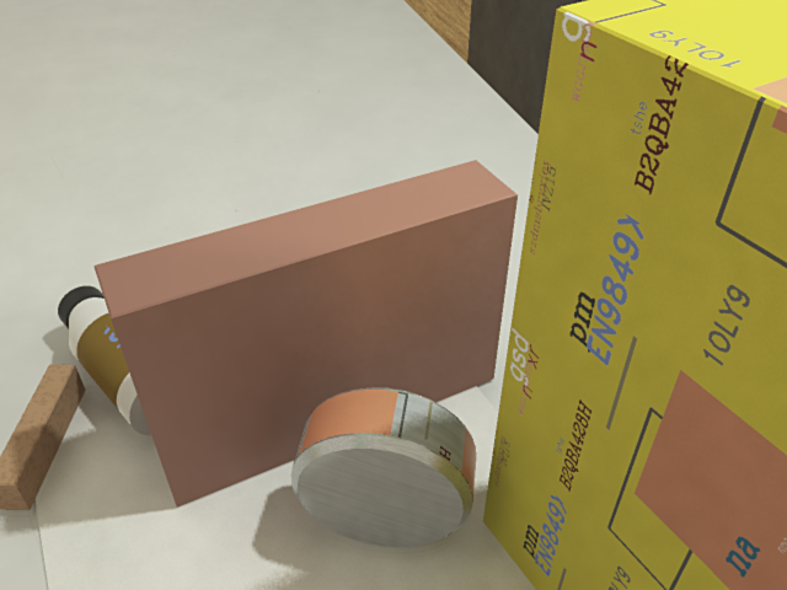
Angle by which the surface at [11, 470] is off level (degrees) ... 0°
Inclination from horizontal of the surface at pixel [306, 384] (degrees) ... 90°
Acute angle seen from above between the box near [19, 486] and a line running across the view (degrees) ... 89°
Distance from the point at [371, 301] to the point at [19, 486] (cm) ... 20cm
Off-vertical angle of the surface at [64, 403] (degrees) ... 0°
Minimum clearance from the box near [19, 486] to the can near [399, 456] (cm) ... 14cm
